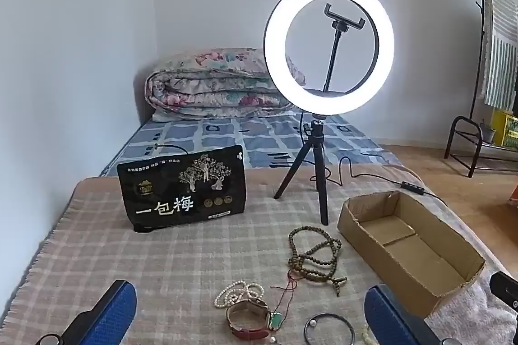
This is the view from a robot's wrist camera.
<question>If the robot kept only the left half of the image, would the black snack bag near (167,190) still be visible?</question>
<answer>yes</answer>
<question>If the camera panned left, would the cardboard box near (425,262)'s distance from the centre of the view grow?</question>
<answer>yes</answer>
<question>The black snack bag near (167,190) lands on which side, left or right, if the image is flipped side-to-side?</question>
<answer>right</answer>
